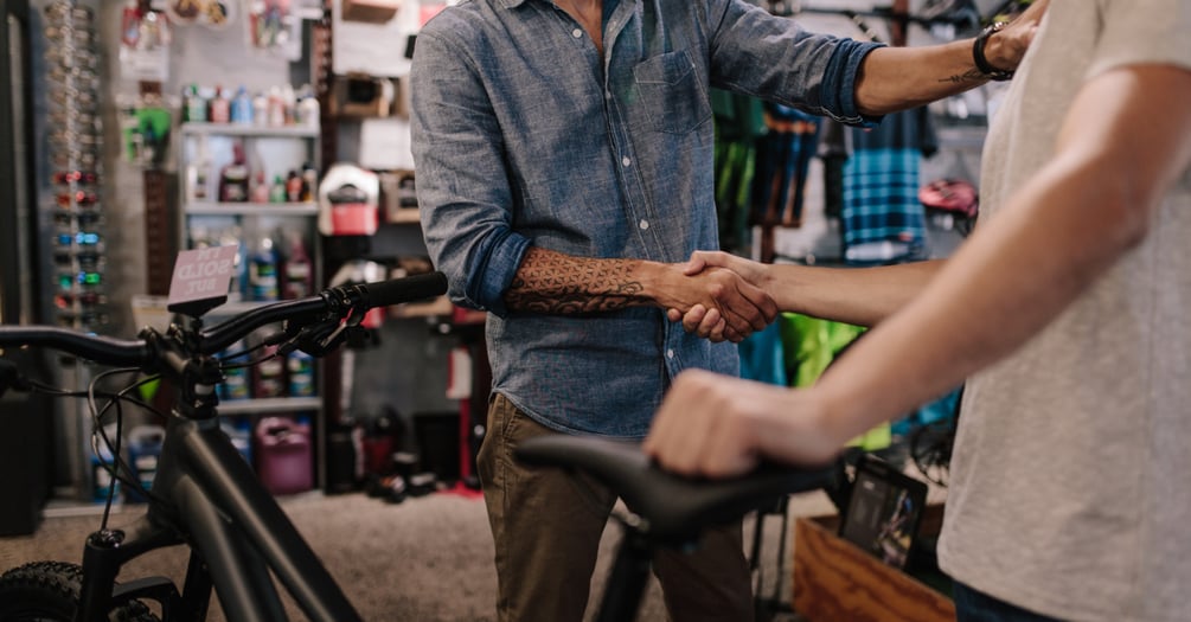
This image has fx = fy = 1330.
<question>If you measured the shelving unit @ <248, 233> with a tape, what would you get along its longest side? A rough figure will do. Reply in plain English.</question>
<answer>The object referred to as the shelving unit @ <248, 233> is roughly 1.2 meters long.</answer>
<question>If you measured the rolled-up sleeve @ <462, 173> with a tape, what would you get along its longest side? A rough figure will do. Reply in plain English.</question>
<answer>The object referred to as the rolled-up sleeve @ <462, 173> is roughly 0.4 meters long.</answer>
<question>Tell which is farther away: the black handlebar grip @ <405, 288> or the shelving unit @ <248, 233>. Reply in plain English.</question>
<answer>As for the black handlebar grip @ <405, 288> and the shelving unit @ <248, 233>, the farther away is the shelving unit.</answer>
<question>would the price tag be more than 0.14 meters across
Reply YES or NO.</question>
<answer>NO</answer>
